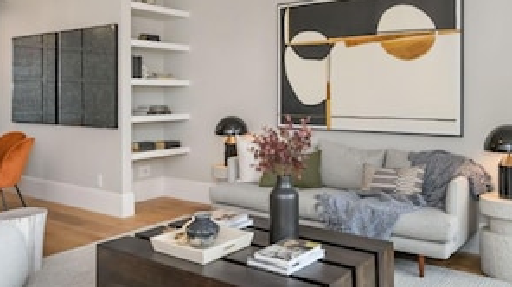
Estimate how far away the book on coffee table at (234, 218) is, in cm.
295.7
